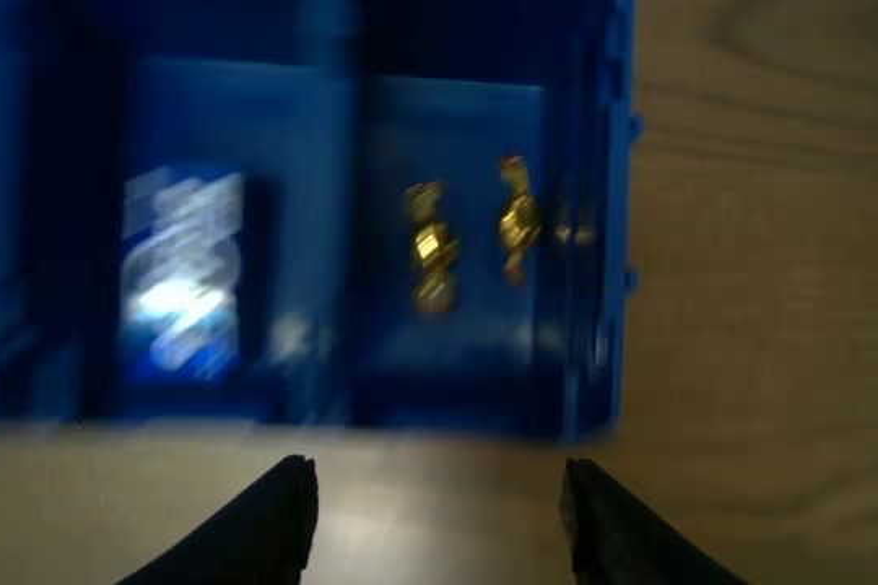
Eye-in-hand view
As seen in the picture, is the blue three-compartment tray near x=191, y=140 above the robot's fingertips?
yes
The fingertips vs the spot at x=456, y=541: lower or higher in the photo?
higher
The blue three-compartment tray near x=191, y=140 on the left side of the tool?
yes
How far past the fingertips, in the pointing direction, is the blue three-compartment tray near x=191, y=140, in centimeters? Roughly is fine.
16 centimetres
